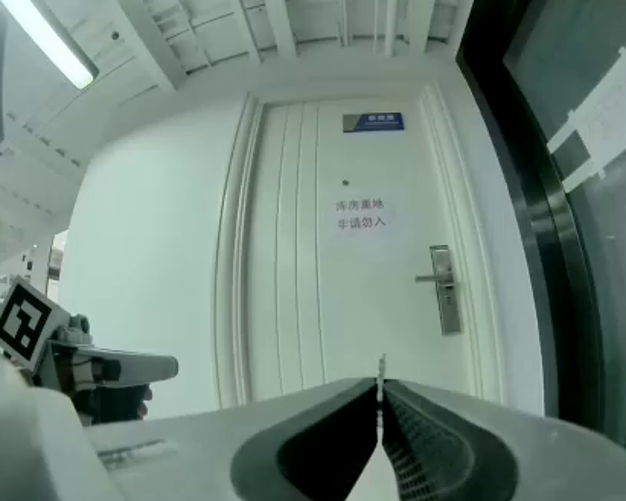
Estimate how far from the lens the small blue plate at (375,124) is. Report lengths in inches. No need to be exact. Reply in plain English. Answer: Depth: 39in.
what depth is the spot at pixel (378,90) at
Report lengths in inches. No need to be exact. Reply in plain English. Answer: Roughly 40in from the viewpoint.
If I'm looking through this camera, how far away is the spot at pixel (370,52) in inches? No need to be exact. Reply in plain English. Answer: Roughly 45in from the viewpoint.
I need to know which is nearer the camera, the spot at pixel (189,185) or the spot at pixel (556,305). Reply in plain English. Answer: Should be the spot at pixel (556,305).
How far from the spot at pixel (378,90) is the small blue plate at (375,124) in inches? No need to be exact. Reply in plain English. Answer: Roughly 9in in a straight line.
